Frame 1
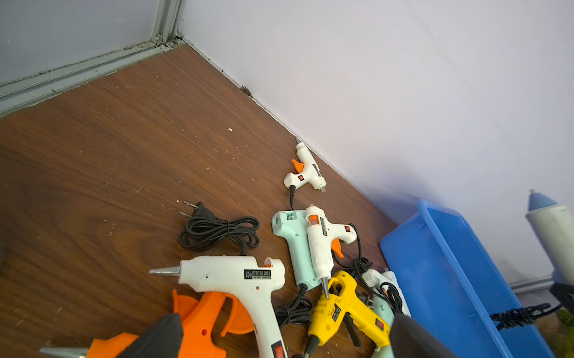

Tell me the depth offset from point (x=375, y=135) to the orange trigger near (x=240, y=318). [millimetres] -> -336
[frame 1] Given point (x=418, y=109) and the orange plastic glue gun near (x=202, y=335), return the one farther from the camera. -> point (x=418, y=109)
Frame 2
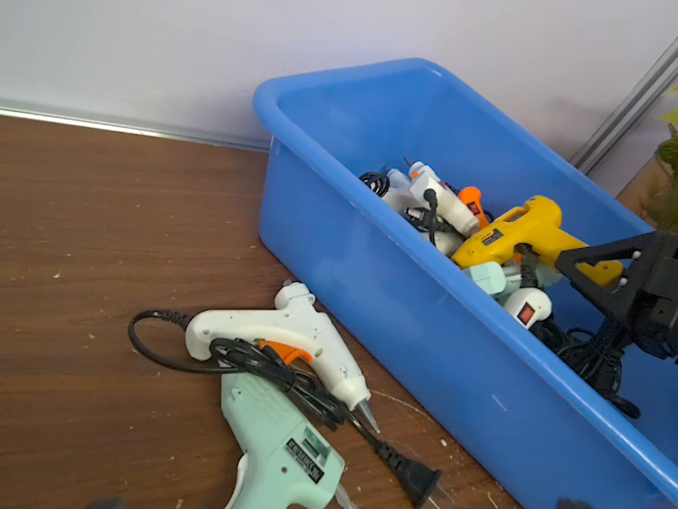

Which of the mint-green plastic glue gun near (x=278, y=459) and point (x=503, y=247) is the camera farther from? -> point (x=503, y=247)
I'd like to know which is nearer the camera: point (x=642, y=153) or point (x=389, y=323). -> point (x=389, y=323)
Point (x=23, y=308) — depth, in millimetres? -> 283
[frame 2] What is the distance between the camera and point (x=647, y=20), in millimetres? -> 584
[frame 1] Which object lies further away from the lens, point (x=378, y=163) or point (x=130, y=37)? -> point (x=378, y=163)
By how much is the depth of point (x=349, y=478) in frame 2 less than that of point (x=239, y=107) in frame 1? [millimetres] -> 164
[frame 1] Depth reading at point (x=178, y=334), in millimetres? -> 83
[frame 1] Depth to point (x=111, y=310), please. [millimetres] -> 171
